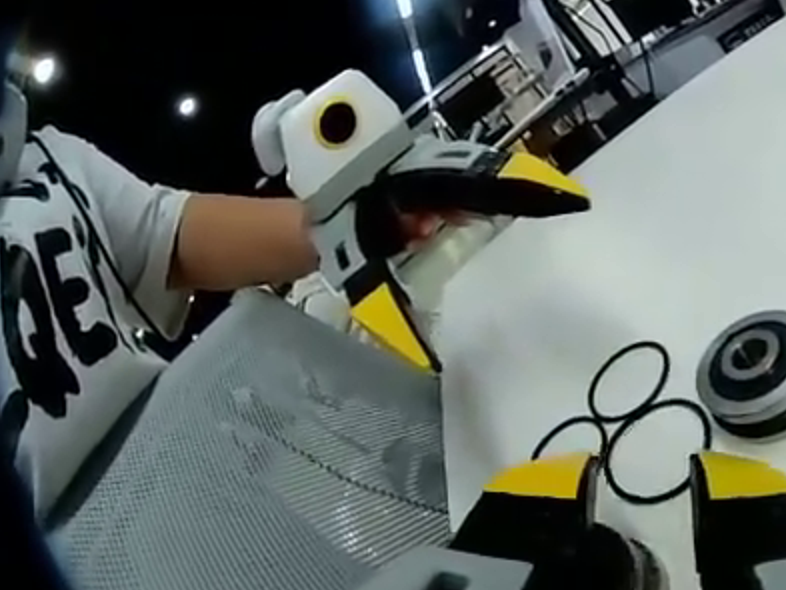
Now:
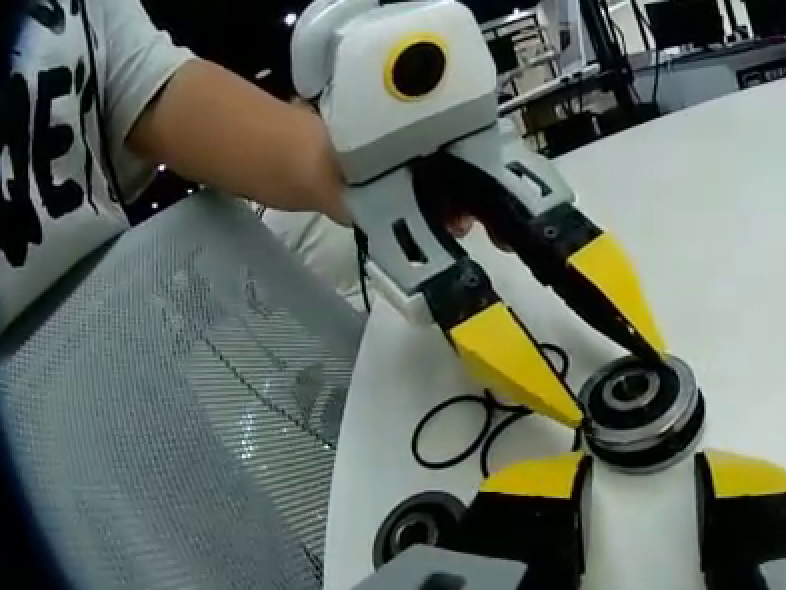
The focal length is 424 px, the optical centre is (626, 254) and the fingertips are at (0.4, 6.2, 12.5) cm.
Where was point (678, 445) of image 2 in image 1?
out of view
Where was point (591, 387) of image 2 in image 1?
[708, 362]
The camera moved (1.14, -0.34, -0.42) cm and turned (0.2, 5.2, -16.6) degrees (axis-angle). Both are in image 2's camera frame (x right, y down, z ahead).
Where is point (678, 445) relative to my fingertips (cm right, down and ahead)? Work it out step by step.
Same point in image 1: out of view, so can't triangulate
Estimated depth ~ 12.3 cm
Right of the camera ~ 1.6 cm
Down from the camera ~ 6.0 cm
From the fingertips = (right, down, depth) - fingertips = (1.6, 6.0, 12.3) - (0.4, 6.2, 12.5) = (1.2, -0.2, -0.2) cm
Between the fingers? yes
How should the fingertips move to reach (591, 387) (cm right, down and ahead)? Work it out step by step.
Same point in image 1: (708, 362)
Lens distortion: too large to triangulate
Estimated depth ~ 14.2 cm
Right of the camera = (x - centre x) * depth / focal length = (591 - 626) * 14.2 / 424 = -1.2 cm
Down from the camera = (y - centre y) * depth / focal length = (387 - 254) * 14.2 / 424 = 4.5 cm
From the fingertips = (right, down, depth) - fingertips = (-1.2, 4.5, 14.2) - (0.4, 6.2, 12.5) = (-1.6, -1.7, 1.7) cm
Between the fingers? no
